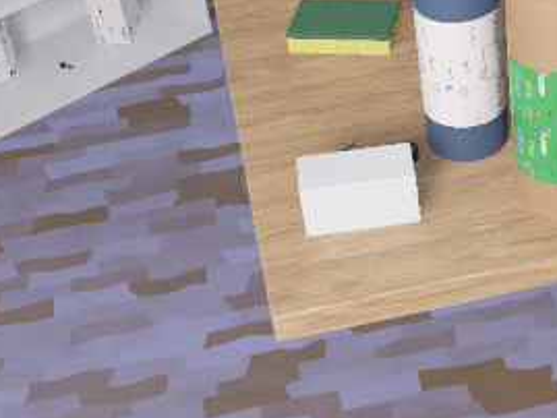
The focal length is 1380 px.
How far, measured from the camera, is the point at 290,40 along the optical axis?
4.653ft

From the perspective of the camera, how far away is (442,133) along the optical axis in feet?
4.071

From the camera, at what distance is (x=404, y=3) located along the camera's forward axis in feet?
4.838

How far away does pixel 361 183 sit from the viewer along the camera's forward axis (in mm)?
1168

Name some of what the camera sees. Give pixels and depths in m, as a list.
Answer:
- sponge [344, 27]: 1.408 m

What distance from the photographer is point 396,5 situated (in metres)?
1.428

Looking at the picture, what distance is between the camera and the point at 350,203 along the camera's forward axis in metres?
1.182
